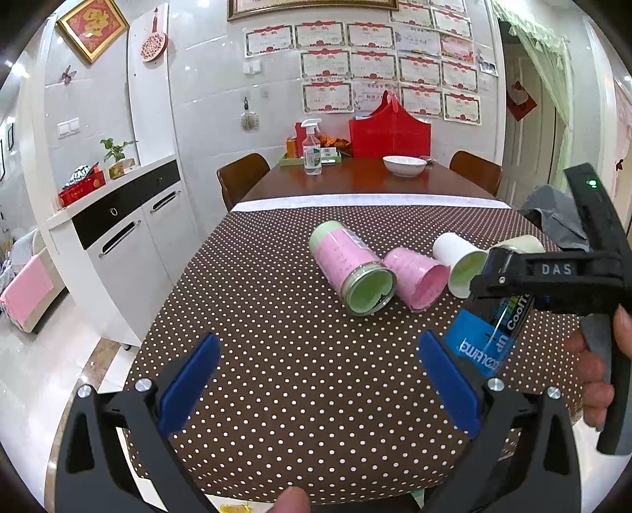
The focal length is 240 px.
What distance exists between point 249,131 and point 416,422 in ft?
4.879

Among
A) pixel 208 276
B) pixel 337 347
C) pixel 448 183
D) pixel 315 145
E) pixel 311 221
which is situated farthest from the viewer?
pixel 315 145

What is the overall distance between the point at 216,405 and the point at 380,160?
3.894 ft

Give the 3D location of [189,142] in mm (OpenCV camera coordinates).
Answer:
(-824, -776, 1248)

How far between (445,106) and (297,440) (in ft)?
5.323

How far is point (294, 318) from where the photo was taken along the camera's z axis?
11.52 inches

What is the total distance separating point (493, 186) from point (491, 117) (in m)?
0.763

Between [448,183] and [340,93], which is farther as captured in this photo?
[340,93]

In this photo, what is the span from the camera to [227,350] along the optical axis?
252 millimetres

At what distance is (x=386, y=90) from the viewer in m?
0.998

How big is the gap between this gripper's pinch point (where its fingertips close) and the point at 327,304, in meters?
0.179

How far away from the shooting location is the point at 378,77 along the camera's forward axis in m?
1.030

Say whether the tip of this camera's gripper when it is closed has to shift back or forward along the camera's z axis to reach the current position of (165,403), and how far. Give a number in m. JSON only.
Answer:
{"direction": "back", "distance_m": 0.073}

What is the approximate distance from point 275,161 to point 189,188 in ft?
2.069

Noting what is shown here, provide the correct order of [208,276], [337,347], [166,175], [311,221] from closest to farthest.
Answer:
[337,347]
[208,276]
[311,221]
[166,175]

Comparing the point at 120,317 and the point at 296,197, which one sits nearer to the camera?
the point at 296,197

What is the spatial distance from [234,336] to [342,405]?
15.0 cm

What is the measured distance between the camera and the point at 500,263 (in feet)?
0.510

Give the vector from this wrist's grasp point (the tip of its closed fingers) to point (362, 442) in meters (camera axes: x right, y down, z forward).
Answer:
(0.037, 0.115, 0.032)

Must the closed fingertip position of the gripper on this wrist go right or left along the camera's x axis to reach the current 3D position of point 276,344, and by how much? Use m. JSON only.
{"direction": "left", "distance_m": 0.047}

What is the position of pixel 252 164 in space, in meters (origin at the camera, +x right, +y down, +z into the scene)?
(-0.301, -0.455, 1.012)

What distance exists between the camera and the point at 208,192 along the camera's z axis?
144.5cm

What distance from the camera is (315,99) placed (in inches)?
44.29

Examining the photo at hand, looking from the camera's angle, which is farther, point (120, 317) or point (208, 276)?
point (120, 317)

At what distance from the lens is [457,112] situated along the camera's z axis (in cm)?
108.7

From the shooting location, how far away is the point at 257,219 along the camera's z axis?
548mm

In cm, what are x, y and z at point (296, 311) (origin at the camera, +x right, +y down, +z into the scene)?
(-2.7, 5.9, 30.3)
